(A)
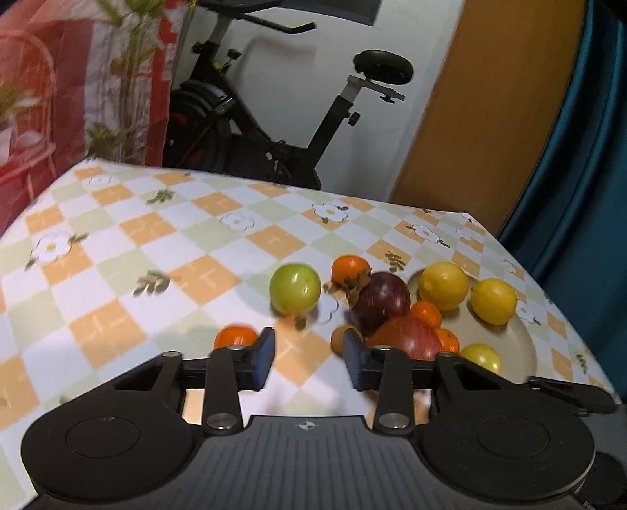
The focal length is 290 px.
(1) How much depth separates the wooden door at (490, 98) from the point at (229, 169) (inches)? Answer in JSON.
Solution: {"result_in": 26.1}
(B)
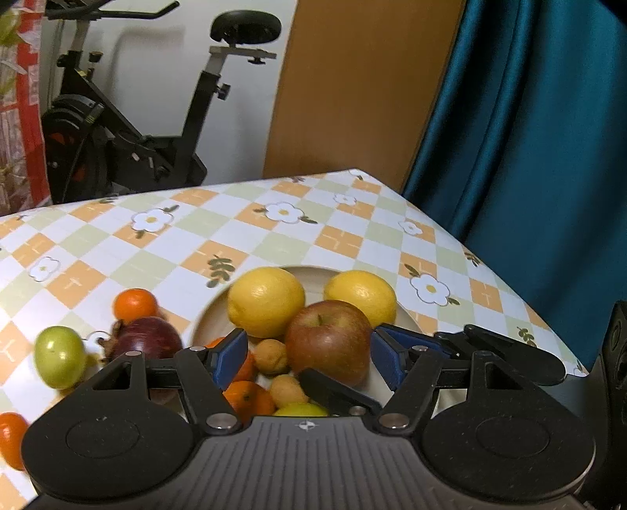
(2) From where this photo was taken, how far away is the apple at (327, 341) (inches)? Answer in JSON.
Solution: {"result_in": 7.0}
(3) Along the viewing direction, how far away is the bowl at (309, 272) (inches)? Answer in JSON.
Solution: {"result_in": 11.1}
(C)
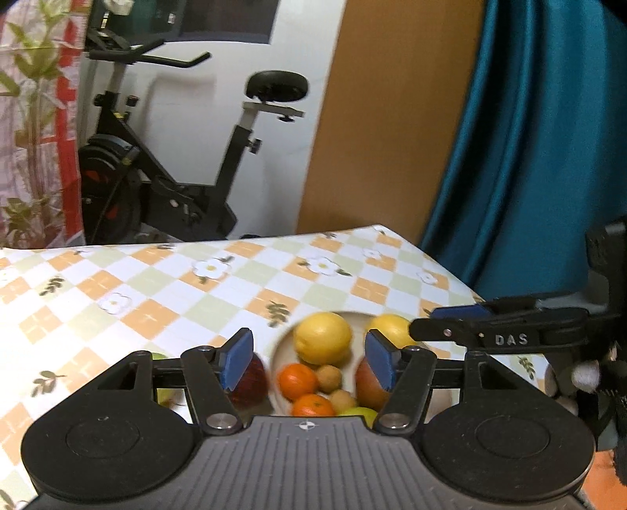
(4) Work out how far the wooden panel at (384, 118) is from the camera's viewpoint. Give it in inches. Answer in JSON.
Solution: {"result_in": 22.4}
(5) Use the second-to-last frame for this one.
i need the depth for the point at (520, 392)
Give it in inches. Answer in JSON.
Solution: {"result_in": 2.4}
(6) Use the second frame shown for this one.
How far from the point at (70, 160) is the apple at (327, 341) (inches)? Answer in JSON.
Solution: {"result_in": 47.0}
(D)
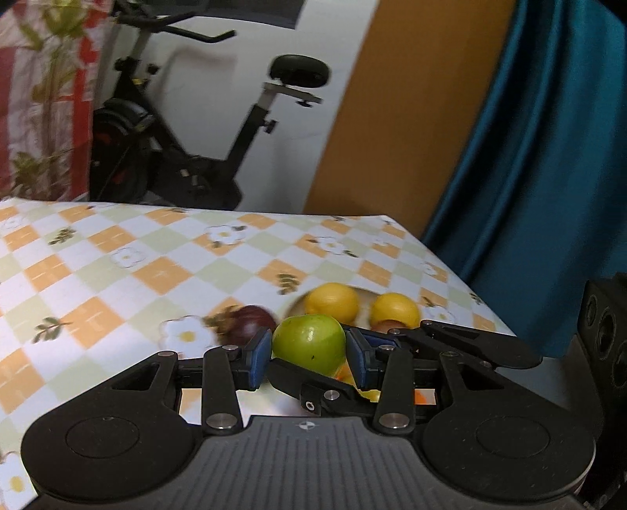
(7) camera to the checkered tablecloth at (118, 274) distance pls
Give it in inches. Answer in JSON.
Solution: {"result_in": 11.7}
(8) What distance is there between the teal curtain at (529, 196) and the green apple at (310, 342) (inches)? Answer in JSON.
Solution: {"result_in": 22.8}
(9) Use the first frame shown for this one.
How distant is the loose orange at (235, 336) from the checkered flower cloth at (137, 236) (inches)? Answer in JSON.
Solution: {"result_in": 7.6}
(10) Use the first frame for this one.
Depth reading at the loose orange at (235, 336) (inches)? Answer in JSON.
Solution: {"result_in": 7.7}
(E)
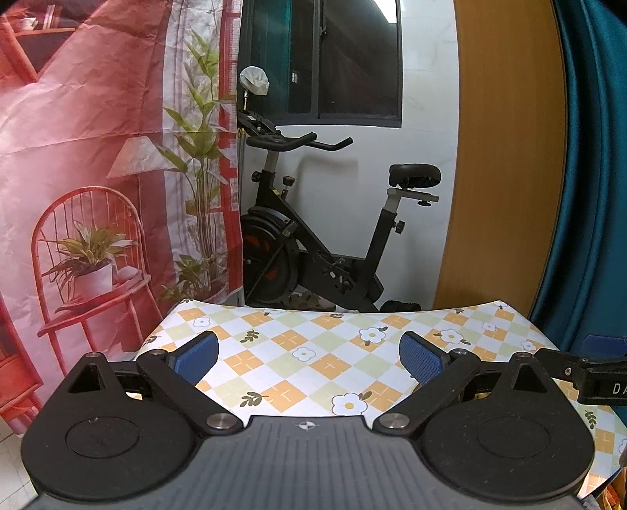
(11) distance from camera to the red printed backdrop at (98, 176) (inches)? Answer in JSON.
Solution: {"result_in": 26.3}
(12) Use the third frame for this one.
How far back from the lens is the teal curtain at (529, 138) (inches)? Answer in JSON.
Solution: {"result_in": 16.1}
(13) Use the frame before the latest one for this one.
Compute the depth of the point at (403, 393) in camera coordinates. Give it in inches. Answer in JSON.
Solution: {"result_in": 2.8}
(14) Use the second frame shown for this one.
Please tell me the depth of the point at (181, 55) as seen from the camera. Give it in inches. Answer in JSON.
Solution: {"result_in": 33.9}
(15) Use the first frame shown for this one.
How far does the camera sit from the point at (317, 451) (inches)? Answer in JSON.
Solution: {"result_in": 2.1}
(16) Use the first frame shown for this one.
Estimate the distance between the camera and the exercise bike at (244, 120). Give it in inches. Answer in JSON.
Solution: {"result_in": 39.3}
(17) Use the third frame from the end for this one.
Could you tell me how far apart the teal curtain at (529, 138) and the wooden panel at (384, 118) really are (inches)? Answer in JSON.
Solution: {"result_in": 12.5}
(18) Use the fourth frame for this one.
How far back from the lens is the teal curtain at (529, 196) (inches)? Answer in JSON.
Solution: {"result_in": 18.1}
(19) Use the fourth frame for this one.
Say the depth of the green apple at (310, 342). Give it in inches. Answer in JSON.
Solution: {"result_in": 5.4}
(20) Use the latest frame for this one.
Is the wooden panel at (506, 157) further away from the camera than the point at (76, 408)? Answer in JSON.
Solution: {"result": true}
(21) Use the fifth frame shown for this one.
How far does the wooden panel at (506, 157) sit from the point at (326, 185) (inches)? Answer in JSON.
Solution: {"result_in": 39.3}
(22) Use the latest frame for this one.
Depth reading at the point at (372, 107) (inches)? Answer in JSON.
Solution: {"result_in": 52.2}
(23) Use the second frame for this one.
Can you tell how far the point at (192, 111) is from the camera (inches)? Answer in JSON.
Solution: {"result_in": 30.9}
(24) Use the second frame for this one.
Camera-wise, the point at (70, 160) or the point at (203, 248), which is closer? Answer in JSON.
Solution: {"result": "point at (203, 248)"}
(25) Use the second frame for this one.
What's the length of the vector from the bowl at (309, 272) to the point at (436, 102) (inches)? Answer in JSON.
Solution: {"result_in": 19.2}
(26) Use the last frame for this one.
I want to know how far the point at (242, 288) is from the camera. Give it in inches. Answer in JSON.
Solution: {"result_in": 56.5}
